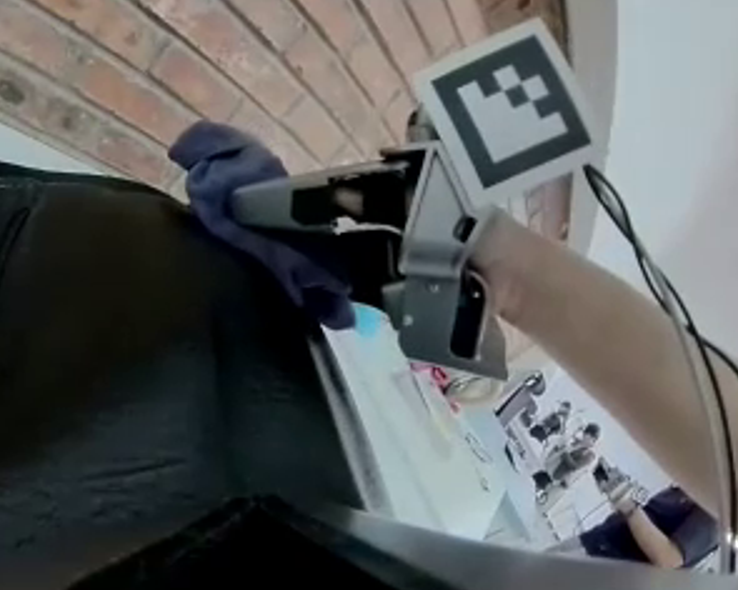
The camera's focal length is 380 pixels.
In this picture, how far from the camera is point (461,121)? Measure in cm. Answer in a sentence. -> I'd say 16 cm.
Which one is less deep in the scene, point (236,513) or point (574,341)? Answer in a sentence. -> It looks like point (236,513) is nearer.
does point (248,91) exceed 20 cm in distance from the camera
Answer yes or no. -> Yes.
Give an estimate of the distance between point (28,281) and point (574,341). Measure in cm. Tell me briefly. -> Approximately 27 cm.
